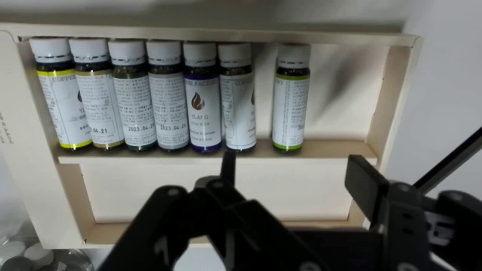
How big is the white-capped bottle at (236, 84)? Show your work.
Physical span ≈ 7.8 cm
Edges: (234, 43), (241, 151)
Span in the image = √((241 - 234)² + (151 - 43)²) = 108 px
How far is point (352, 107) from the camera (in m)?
0.22
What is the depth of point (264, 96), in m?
0.21
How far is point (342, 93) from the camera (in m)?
0.21
